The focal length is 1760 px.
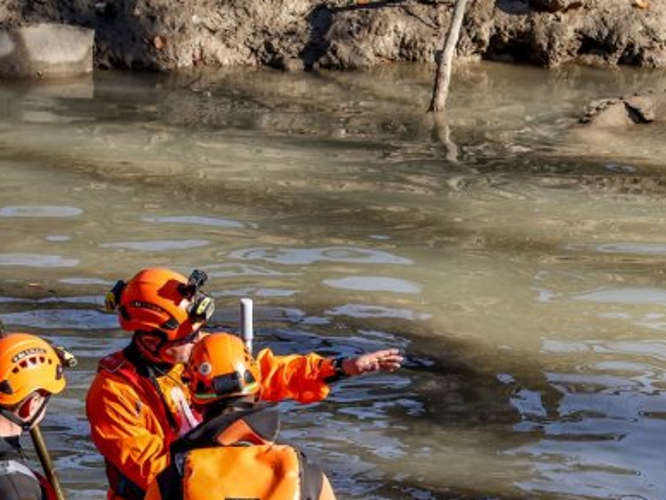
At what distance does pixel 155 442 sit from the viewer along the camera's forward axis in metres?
7.36

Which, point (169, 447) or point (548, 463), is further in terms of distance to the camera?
point (548, 463)

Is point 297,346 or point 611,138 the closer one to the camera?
point 297,346

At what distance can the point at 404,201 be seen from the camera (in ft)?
48.6

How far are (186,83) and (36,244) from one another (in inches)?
255

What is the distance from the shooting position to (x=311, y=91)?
1929 centimetres

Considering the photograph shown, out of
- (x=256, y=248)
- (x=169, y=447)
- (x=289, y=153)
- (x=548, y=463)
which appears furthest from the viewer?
(x=289, y=153)

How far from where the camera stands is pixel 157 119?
17.9 m

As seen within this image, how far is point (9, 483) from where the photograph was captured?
6505 millimetres

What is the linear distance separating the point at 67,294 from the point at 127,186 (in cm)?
314

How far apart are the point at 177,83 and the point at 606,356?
956cm

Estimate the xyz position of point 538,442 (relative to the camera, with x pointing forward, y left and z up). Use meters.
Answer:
(9.65, -1.13, -1.06)

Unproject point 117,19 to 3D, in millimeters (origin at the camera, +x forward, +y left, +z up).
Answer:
(20370, 2467, 2633)

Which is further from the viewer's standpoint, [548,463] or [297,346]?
[297,346]

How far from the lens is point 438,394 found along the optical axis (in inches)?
412

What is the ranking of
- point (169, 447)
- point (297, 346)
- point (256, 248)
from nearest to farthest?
point (169, 447), point (297, 346), point (256, 248)

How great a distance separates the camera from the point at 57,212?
1436 centimetres

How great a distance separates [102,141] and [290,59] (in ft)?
13.1

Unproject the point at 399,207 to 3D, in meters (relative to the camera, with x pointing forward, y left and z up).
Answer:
(14.65, -0.55, 0.36)

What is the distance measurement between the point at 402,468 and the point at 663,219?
220 inches

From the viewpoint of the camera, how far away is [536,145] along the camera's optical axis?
16.9m

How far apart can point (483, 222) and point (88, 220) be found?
3.16m

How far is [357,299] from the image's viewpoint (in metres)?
12.2
